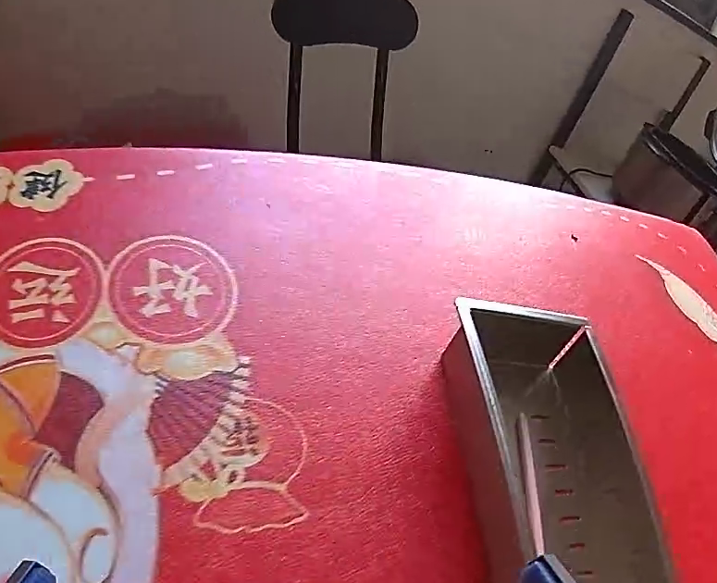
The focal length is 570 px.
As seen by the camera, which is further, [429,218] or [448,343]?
[429,218]

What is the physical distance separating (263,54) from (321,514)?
1.025 metres

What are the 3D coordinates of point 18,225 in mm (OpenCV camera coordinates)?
(-205, -49, 305)

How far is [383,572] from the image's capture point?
0.752 feet

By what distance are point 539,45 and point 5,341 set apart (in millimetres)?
1277

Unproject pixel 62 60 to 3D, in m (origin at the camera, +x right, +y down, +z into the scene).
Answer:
(-0.540, -0.471, 0.929)

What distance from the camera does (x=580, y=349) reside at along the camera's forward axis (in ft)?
1.076

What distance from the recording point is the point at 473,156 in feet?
4.663

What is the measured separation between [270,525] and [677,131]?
1.697 m

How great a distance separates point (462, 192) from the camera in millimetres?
467

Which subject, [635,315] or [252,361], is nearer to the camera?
[252,361]

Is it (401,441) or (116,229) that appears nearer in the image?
(401,441)

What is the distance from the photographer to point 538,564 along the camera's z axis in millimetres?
101

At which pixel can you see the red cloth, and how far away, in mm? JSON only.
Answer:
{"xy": [336, 525], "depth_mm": 239}

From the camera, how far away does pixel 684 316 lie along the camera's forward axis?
18.50 inches

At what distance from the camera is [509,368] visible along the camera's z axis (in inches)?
13.32

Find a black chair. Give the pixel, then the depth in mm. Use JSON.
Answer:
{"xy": [344, 12], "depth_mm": 793}

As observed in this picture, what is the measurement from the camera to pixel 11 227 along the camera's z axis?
0.303 m

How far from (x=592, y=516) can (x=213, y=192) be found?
1.019 ft
